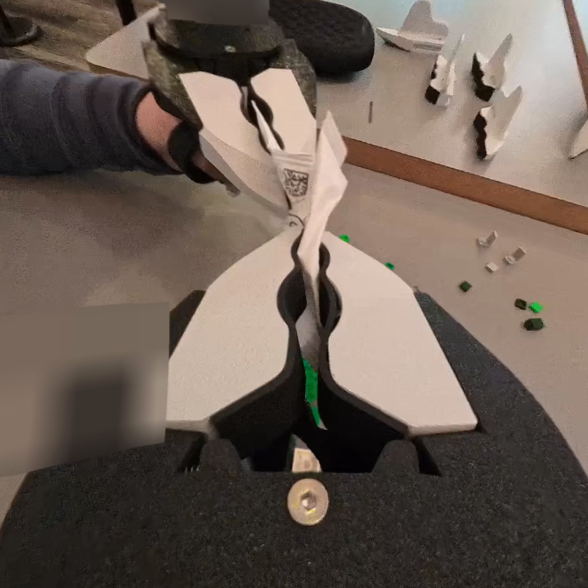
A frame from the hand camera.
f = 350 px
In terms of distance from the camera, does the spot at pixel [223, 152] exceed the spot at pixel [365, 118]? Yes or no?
no
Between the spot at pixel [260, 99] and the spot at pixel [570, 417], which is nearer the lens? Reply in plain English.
Looks like the spot at pixel [260, 99].
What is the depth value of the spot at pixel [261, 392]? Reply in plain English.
I'd estimate 71 mm.
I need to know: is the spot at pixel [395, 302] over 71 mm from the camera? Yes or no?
yes
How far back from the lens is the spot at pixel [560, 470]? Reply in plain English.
Its depth is about 58 mm.
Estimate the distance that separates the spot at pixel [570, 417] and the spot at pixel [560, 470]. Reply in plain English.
252 mm
